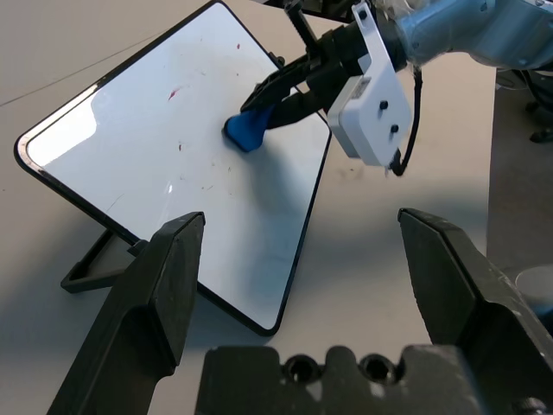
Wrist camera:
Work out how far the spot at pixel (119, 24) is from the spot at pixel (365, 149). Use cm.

My estimate is 61.6cm.

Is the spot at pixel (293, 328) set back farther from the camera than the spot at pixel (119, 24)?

no

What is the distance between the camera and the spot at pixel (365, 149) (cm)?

The spot at pixel (365, 149) sits about 21.7cm away.

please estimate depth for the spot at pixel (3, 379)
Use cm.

Depth: 21.0cm.

